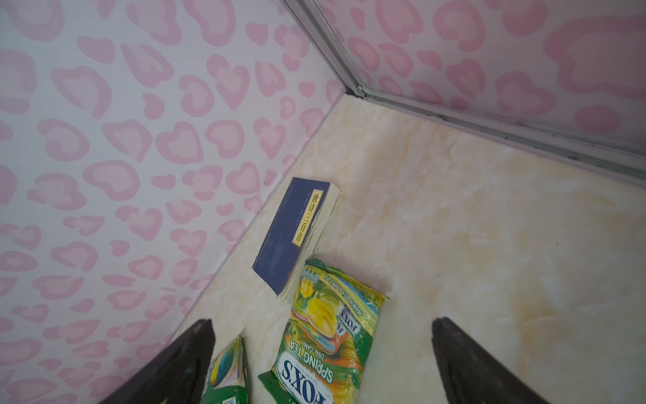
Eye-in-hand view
From the camera's perspective on the wrist, up or down to point at the teal snack packet at (225, 383)?
Aiming the end effector at the teal snack packet at (225, 383) requires, in the camera image, a move down.
How much further along its pointing direction must the tool tip go to reach the level of the teal snack packet at (225, 383)?
The forward offset of the teal snack packet at (225, 383) from the gripper's fingertips along the tool axis is 0.123 metres.
how far do the fingers have to go forward to get to the dark blue book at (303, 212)
Moving straight along its axis, the tool tip reaches the level of the dark blue book after 0.278 metres.
For alignment with the dark blue book, what lateral step should the arm take?
Measured left/right from the fingertips, the dark blue book sits 0.025 metres left.
